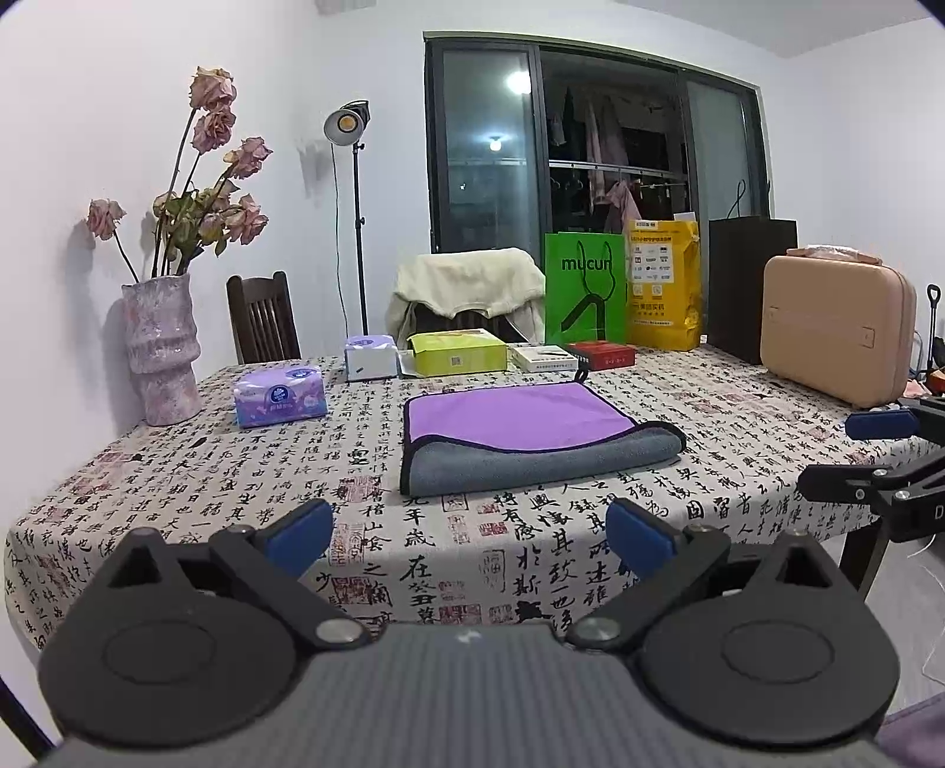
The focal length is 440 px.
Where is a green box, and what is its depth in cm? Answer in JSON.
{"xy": [441, 353], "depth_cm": 80.0}
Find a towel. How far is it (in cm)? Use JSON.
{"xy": [494, 283], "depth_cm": 173.7}
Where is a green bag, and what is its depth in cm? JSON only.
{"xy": [585, 270], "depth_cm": 91.6}
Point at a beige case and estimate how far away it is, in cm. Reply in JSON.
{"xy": [838, 324], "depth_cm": 52.1}
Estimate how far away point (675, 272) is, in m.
0.902
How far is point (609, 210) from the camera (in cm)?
316.3
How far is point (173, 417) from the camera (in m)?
0.601
